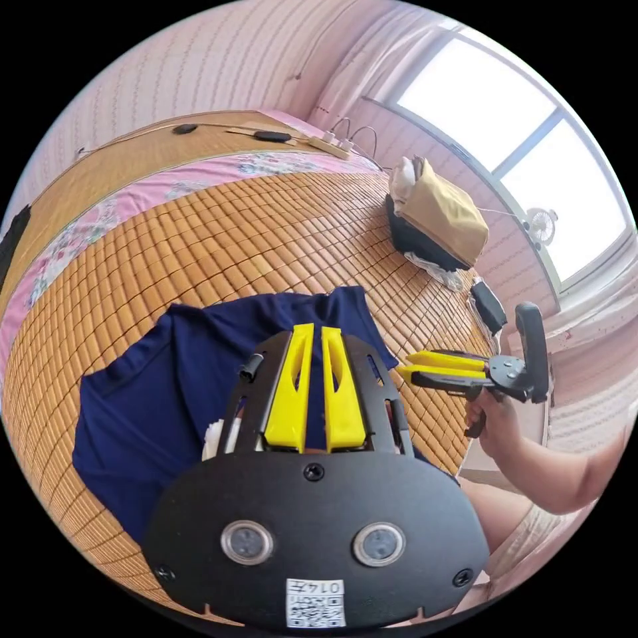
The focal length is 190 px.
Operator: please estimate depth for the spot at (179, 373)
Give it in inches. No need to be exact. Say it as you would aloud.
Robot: seven inches
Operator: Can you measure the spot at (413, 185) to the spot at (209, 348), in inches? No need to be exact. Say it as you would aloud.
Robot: eighteen inches
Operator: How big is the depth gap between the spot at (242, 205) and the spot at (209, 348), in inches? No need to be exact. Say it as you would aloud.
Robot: four inches
